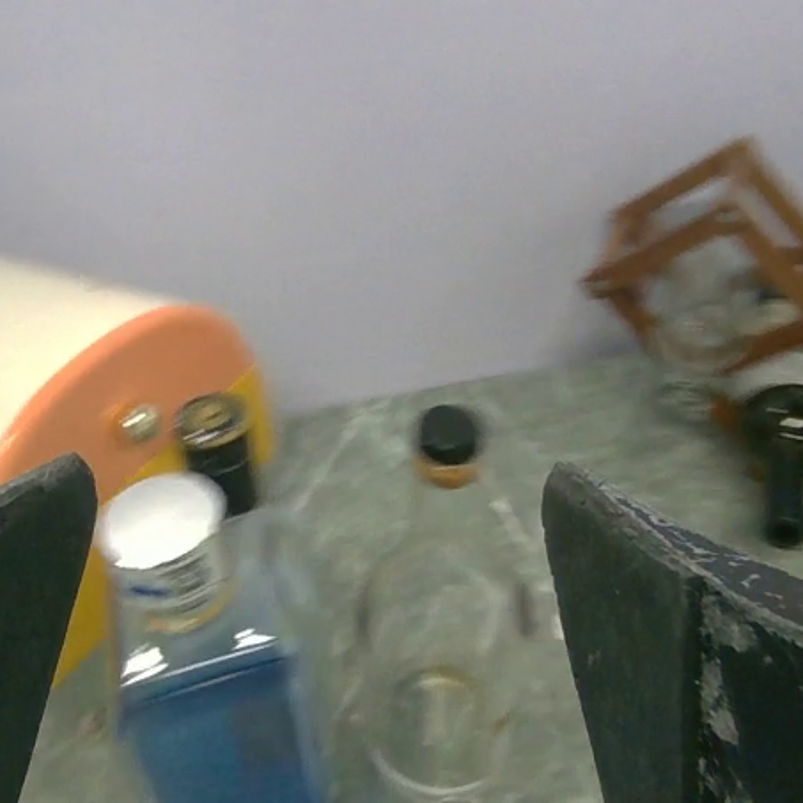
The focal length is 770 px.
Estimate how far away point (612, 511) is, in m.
0.11
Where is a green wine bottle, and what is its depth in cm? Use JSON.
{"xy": [784, 396], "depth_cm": 54.7}
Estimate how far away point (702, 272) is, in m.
0.58
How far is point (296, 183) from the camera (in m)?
0.61
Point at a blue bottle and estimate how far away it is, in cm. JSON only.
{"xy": [215, 715], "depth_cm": 22.3}
